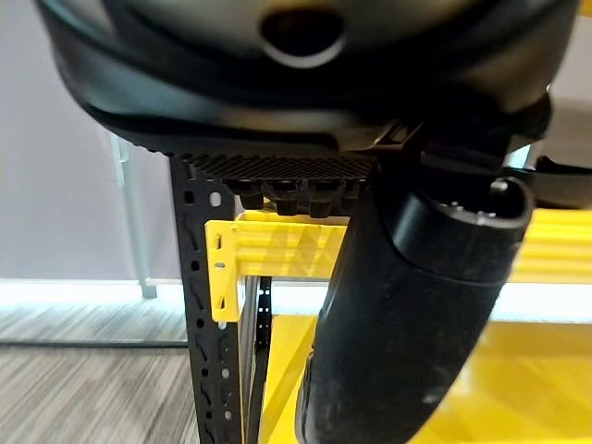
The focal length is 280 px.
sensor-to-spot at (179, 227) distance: 30 centimetres
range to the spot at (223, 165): 7 centimetres
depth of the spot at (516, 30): 4 centimetres
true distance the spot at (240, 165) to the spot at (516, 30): 6 centimetres
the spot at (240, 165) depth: 7 centimetres
